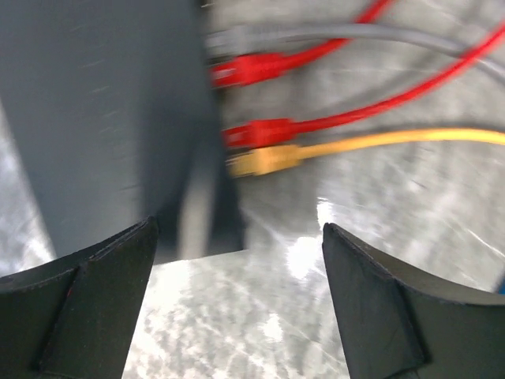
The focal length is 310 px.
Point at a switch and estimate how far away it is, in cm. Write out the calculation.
Pixel: (102, 118)
Edges: (16, 145), (216, 106)
Apparent span = √((216 − 16)² + (145 − 106)²) = 204 px
Actual span ≈ 9.6 cm
Distance = focal length × actual span ÷ apparent span = 310 × 9.6 ÷ 204 = 14.6 cm
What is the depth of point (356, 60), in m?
0.160
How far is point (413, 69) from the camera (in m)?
0.161
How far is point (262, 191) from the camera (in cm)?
17.6
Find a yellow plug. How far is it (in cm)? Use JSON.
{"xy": [264, 160], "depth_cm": 14.9}
